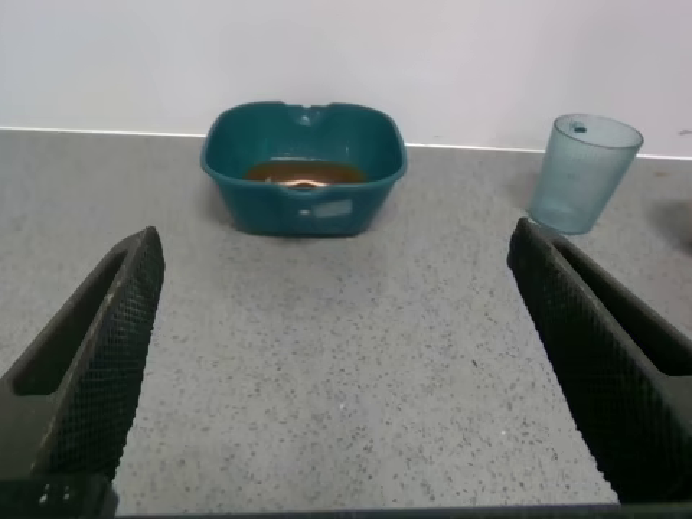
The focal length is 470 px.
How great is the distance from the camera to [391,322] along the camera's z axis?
412 mm

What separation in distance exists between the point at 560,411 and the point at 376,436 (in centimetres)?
13.9

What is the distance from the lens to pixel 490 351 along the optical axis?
0.396 m

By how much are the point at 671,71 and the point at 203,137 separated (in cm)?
63.7

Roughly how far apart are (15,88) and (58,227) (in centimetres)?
31.5

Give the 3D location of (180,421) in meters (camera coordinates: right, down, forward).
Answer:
(-0.116, 0.114, 0.318)

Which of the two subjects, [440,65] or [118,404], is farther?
[440,65]

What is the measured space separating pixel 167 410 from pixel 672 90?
730mm

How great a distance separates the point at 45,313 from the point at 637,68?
0.750 m

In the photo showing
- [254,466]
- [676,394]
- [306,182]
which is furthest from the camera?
[306,182]

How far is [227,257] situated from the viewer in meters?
0.465

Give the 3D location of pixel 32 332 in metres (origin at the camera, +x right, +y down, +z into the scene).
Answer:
(-0.264, 0.061, 0.367)

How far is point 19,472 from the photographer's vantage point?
0.058m

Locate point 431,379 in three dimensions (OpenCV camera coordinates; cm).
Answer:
(6.5, 9.3, 36.8)

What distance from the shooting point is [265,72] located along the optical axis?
633 mm

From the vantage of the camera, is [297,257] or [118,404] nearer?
[118,404]

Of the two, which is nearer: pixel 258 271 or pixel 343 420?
pixel 343 420

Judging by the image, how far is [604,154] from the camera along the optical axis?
1.546 ft

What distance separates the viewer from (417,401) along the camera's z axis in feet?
1.151

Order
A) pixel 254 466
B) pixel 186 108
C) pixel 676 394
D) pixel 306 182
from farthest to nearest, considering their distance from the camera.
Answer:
1. pixel 186 108
2. pixel 306 182
3. pixel 254 466
4. pixel 676 394

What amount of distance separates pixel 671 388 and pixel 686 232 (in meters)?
0.587

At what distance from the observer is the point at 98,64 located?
2.032 ft

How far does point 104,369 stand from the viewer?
8.0 cm
